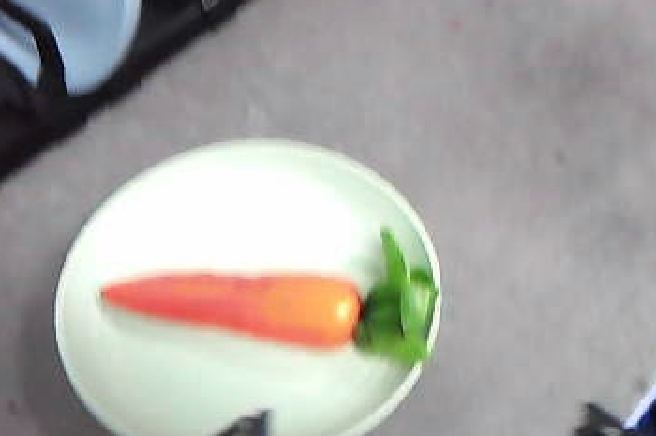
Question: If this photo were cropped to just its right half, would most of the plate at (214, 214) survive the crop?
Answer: no

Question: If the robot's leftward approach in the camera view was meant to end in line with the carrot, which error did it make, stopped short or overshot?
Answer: stopped short

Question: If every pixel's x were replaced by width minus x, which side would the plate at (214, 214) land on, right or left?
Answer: right

